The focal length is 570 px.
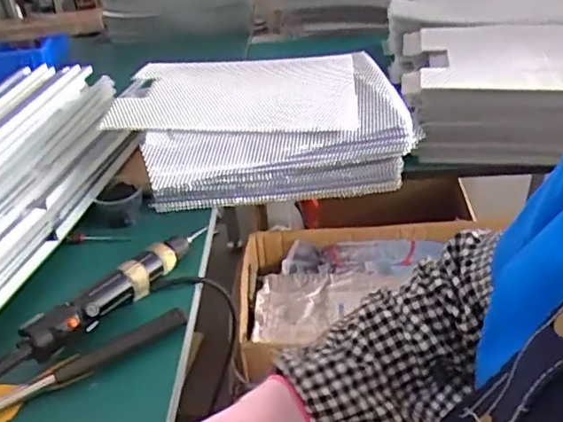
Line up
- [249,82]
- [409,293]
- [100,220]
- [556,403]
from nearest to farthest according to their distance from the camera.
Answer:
[556,403], [409,293], [100,220], [249,82]

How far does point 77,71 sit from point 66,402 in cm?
47.8

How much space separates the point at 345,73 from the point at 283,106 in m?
0.108

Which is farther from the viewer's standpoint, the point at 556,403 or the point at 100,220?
the point at 100,220

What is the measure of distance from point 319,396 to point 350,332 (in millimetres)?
71

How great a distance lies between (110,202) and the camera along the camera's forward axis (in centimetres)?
70.8

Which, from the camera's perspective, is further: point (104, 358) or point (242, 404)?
point (104, 358)

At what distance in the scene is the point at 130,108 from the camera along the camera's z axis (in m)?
0.766

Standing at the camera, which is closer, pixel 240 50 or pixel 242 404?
pixel 242 404

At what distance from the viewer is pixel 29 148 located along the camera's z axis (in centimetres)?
69.8

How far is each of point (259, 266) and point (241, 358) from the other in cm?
21.1

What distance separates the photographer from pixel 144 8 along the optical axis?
106.4 cm

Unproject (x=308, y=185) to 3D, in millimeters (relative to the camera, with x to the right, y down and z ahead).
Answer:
(35, -34, 761)

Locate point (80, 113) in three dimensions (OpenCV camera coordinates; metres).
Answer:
(-0.280, -0.135, 0.794)

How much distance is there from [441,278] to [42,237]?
1.476 ft

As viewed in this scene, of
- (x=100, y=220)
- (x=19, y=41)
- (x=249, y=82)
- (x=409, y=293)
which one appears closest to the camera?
(x=409, y=293)

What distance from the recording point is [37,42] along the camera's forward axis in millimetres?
1024

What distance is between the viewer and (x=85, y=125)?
78.8 centimetres

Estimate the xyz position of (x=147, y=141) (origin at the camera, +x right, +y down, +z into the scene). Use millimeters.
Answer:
(-163, -85, 695)

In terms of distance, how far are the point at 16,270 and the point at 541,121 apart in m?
0.650

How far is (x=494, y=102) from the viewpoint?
0.733 metres

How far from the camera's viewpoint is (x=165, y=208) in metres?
0.755

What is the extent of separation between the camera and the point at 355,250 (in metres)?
0.915
